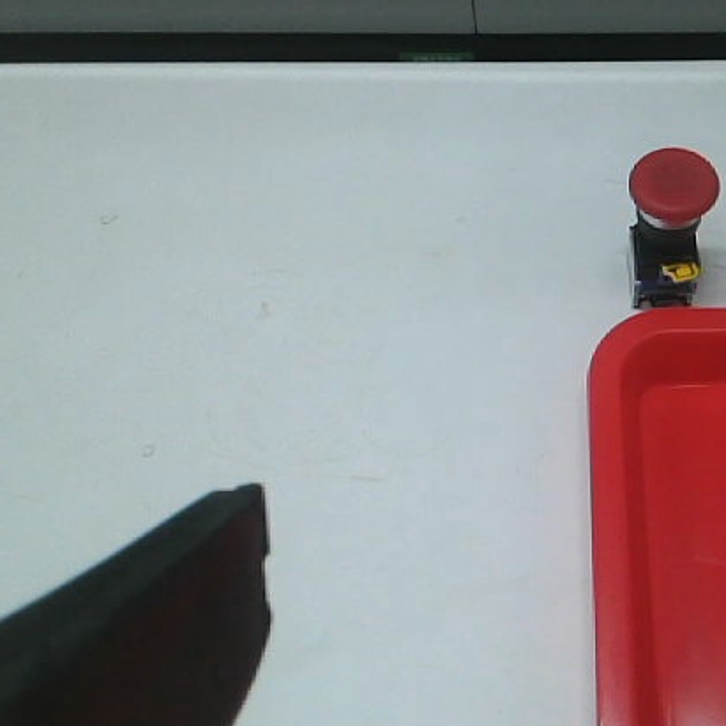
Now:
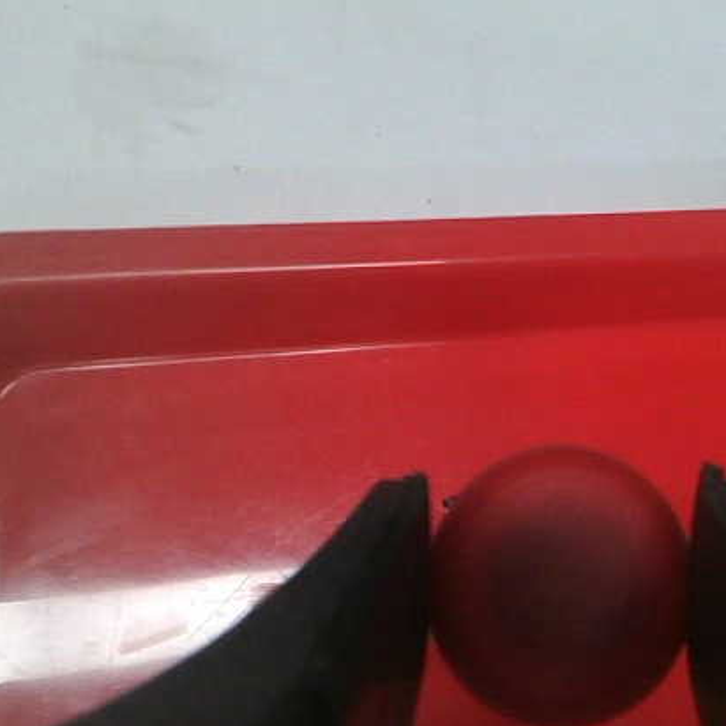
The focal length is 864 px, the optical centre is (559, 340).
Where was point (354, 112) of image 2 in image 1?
out of view
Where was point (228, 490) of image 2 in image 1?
out of view
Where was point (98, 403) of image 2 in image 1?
[691, 406]
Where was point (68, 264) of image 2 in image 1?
[695, 324]
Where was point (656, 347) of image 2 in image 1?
out of view
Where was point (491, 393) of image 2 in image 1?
out of view
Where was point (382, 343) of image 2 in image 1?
out of view
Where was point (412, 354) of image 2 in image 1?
out of view
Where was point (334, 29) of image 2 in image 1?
out of view
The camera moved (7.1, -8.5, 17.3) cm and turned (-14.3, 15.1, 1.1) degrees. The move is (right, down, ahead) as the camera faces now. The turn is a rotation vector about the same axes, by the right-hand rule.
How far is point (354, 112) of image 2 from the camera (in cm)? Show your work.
Match in image 1: out of view, so can't triangulate
Estimated depth ~ 26.3 cm
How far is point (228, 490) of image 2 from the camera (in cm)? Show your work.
Match in image 1: out of view, so can't triangulate
Estimated depth ~ 22.2 cm
